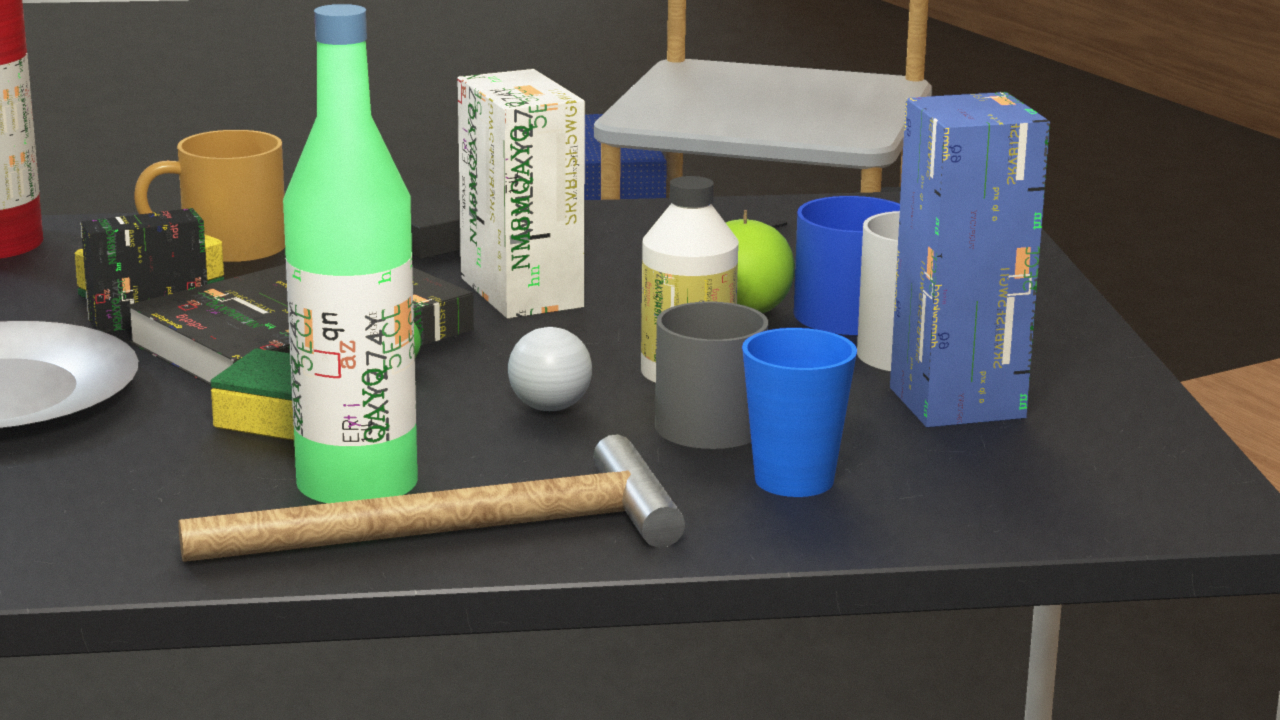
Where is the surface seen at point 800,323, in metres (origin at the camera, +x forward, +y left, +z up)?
(1.738, -0.120, 0.027)

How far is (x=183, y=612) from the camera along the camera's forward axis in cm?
131.7

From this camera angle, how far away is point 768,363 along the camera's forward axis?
55.95 inches

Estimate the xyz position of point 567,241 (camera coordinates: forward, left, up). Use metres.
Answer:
(1.738, 0.054, 0.088)

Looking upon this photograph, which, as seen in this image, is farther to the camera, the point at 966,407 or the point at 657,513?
the point at 966,407

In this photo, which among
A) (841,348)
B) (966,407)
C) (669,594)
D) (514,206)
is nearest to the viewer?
(669,594)

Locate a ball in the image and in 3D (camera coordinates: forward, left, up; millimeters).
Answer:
(550, 369), at (1544, 59, -6)

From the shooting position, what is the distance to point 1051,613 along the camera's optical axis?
2.421 meters

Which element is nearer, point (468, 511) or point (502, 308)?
point (468, 511)

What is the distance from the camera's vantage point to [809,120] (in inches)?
132.87

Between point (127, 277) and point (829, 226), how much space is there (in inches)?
20.61

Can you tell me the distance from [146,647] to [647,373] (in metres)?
0.448

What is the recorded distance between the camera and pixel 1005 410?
1568mm

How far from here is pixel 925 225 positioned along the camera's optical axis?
1529mm

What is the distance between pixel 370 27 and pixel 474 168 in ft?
13.524

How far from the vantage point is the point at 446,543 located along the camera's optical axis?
4.556ft

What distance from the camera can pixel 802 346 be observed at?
1478 millimetres

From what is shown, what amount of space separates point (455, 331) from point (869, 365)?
30.3 centimetres
